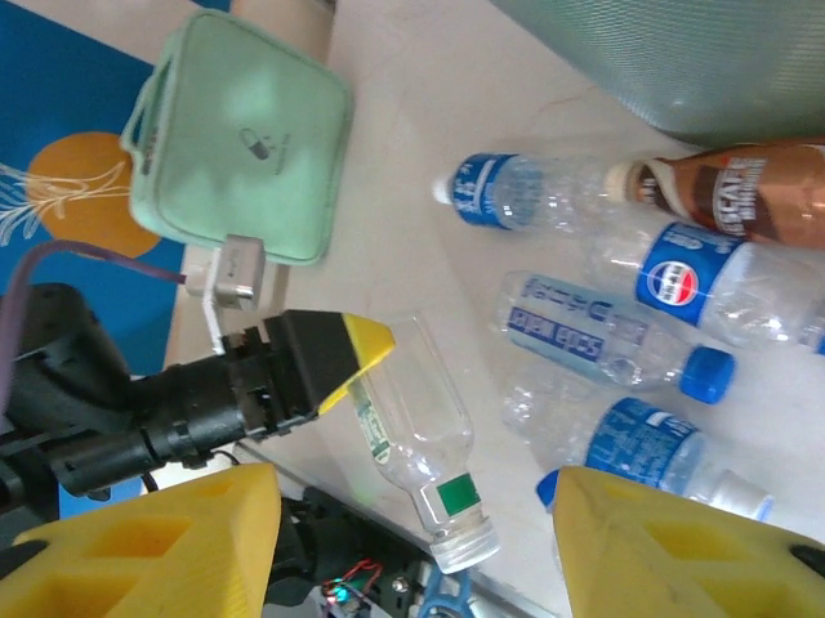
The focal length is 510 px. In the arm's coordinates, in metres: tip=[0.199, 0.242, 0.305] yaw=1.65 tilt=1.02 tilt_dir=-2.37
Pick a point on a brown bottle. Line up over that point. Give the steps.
Brown bottle: pixel (748, 193)
Going straight down, the gripper lands at: (777, 455)
Error right in the image ≈ 0.018 m, ignoring height (the point only appears left of the landing spot because of the viewpoint)
Error up in the image ≈ 0.138 m
Image right, in the arm's axes = (cos(yaw), sin(yaw)) = (cos(1.65), sin(1.65)) = (-0.079, 0.997)
Image up, in the arm's axes = (-sin(yaw), cos(yaw)) = (-0.997, -0.079)
Move = error right × image right + error up × image up = 0.018 × (-0.079, 0.997) + 0.138 × (-0.997, -0.079) = (-0.139, 0.007) m
Target = tip + move = (0.199, 0.242) + (-0.139, 0.007) = (0.060, 0.249) m
Length of the move = √((-0.139)² + 0.007²) = 0.139 m
Lined up to begin with (within 0.02 m)? 0.139 ≥ 0.02, so no
